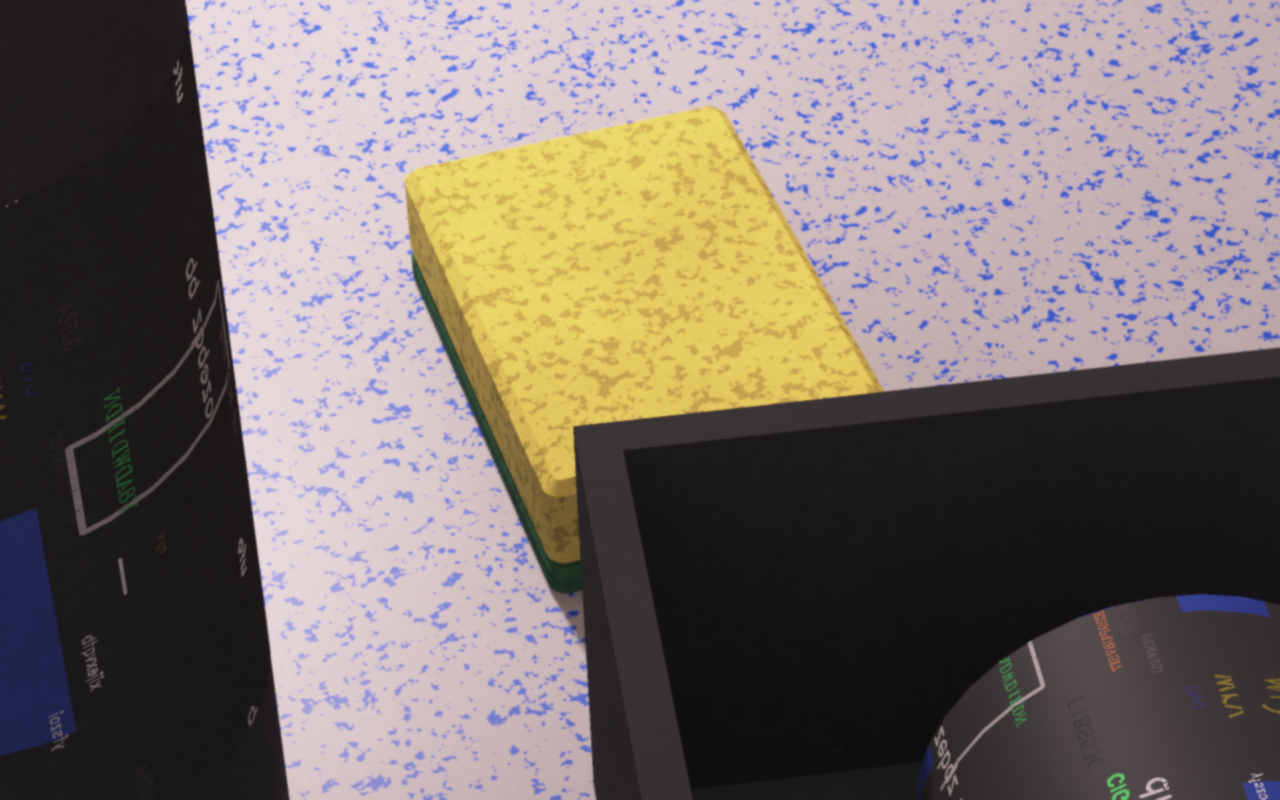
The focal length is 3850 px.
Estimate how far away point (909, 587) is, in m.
0.583
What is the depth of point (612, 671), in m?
0.534
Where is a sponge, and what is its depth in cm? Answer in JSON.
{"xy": [616, 298], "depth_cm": 66.5}
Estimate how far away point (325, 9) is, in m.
0.778
